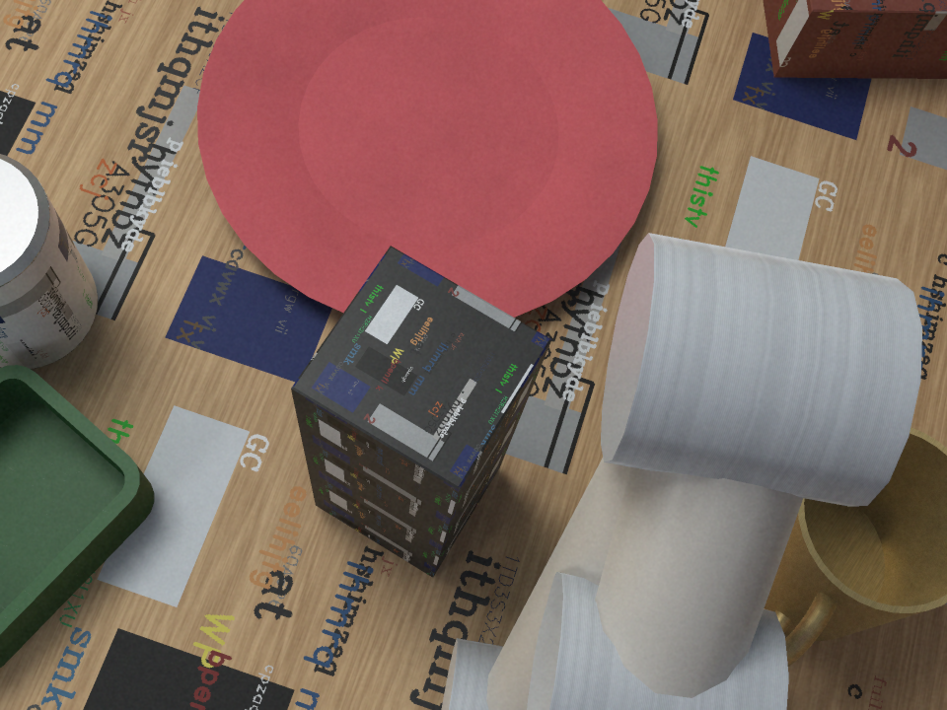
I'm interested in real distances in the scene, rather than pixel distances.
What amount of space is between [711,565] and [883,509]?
0.942 feet

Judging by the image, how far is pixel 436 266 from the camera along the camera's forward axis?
0.660 meters

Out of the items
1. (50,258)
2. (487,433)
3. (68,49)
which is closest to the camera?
(487,433)

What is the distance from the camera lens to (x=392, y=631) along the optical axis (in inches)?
23.63

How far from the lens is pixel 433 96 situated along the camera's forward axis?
0.702 metres

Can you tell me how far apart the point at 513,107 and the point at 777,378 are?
16.05 inches

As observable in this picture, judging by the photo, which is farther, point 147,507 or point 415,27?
point 415,27

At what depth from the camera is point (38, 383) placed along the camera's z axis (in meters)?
0.587

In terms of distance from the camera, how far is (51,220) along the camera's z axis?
0.551 metres

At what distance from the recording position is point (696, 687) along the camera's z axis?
1.277 ft

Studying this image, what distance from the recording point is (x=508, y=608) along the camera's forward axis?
609mm

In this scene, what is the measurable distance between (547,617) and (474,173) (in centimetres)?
32.2

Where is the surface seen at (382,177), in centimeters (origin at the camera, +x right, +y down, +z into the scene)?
(-5.2, -10.1, 68.1)

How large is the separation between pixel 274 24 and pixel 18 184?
0.698 ft

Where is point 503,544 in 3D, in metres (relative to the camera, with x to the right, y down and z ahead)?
(0.016, 0.099, 0.620)

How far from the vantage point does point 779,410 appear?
0.331 m

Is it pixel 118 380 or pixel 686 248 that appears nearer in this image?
pixel 686 248
